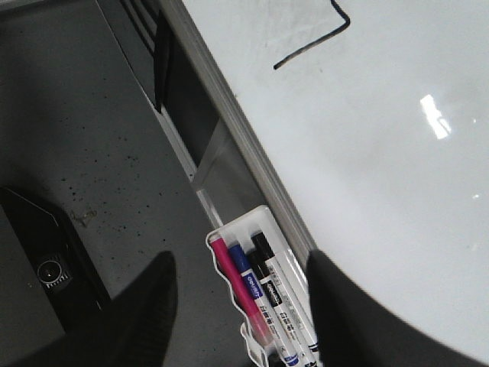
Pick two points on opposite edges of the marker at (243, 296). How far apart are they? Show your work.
Actual size ≈ 13.3 cm
Edges: (213, 236), (267, 344)
Size in pixels = √((267 - 213)² + (344 - 236)²) = 121 px
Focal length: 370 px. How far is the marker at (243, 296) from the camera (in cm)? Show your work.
Depth = focal length × actual size / size in pixels = 370 × 13.3 / 121 = 40.7 cm
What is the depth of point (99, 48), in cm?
118.6
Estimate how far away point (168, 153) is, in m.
1.132
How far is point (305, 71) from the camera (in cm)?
26.8
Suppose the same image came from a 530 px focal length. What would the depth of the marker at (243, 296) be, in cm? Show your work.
Depth = focal length × actual size / size in pixels = 530 × 13.3 / 121 = 58.3 cm
